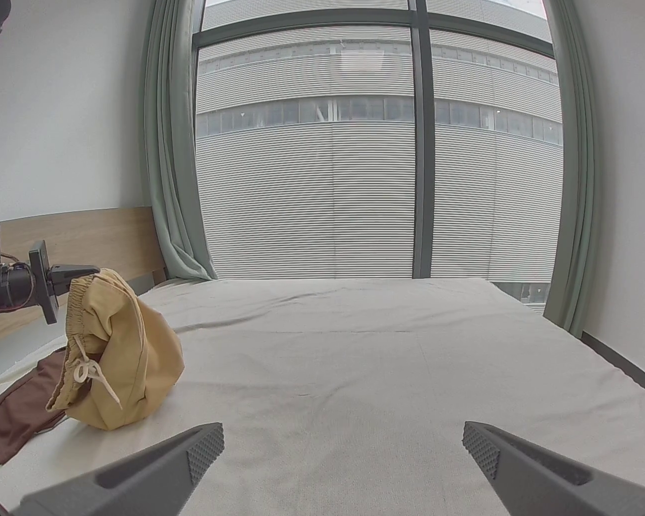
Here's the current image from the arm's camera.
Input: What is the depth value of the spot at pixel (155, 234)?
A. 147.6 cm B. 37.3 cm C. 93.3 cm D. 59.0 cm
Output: A
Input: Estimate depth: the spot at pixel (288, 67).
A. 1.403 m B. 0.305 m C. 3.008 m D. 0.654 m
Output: A
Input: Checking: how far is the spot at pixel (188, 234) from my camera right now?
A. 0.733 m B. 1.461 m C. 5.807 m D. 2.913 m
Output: B
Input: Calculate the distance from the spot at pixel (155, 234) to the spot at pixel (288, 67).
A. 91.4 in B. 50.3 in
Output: B
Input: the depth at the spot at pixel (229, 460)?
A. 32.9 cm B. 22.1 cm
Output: A
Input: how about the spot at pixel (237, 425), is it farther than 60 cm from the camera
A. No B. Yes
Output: A
